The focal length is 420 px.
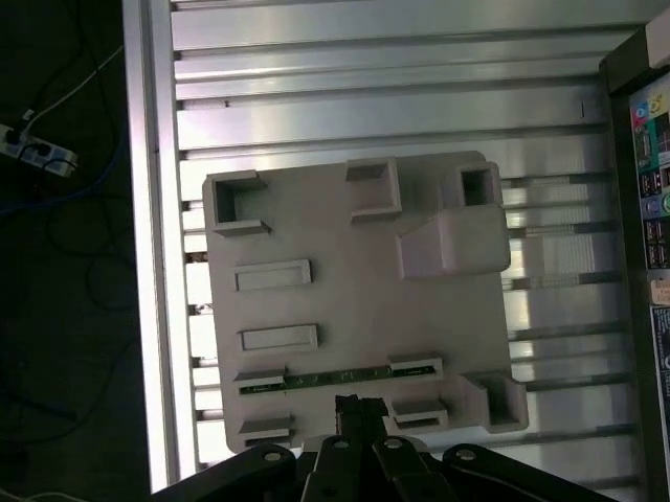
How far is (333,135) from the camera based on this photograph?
0.323m

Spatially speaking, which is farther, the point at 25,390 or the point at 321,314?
the point at 25,390

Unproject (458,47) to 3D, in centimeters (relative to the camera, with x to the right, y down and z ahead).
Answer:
(9.9, -16.7, 32.7)

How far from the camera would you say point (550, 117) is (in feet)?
1.071

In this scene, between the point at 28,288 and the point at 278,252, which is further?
the point at 28,288

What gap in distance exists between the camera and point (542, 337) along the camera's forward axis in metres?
0.320

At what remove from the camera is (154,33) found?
32.3 centimetres

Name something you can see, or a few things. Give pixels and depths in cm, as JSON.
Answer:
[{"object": "grey holder", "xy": [344, 302], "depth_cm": 30.9}, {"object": "ribbed counter", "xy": [386, 93], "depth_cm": 32.6}]

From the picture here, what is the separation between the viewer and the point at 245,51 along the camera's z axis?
326 millimetres

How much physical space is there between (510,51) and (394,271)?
0.200m

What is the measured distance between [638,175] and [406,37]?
0.205 metres

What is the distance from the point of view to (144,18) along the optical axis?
1.061 feet

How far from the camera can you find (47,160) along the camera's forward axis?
44.09 inches

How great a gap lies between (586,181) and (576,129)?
4.3cm

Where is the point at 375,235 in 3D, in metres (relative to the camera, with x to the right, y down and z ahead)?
(0.031, -0.016, 0.312)

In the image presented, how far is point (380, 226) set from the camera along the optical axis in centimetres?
31.2

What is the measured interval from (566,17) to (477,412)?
12.42 inches
